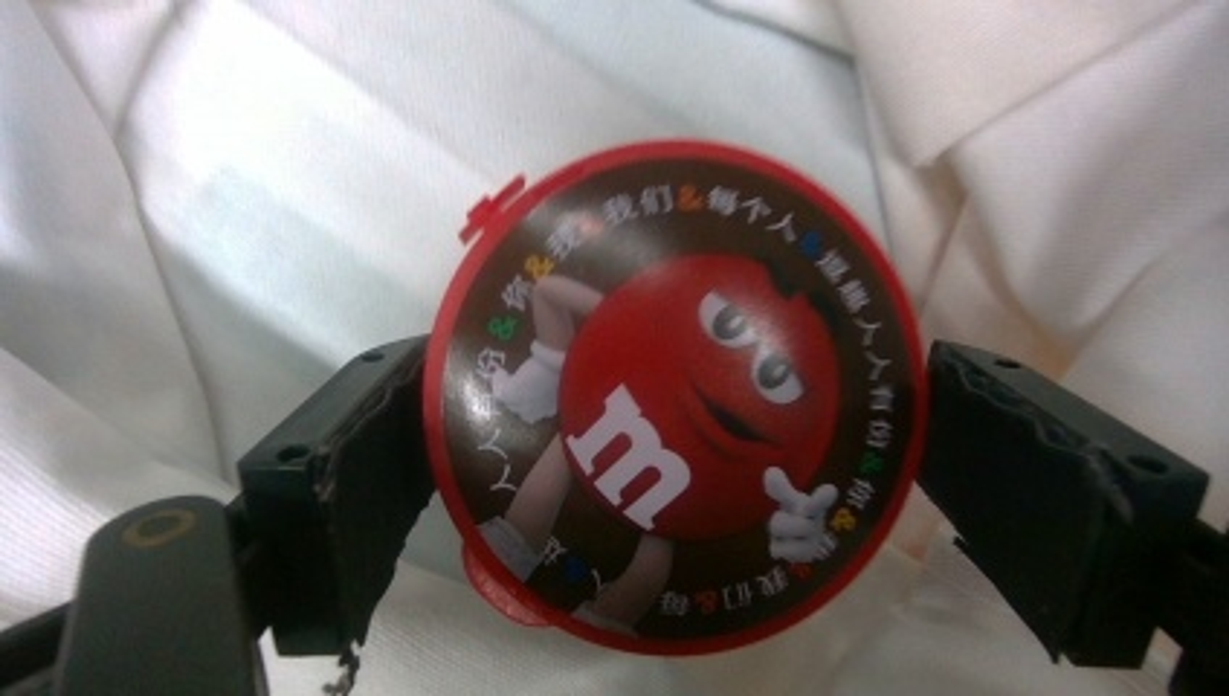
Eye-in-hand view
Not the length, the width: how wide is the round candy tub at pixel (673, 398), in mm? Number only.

66

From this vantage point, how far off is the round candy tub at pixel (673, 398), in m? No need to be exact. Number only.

0.08

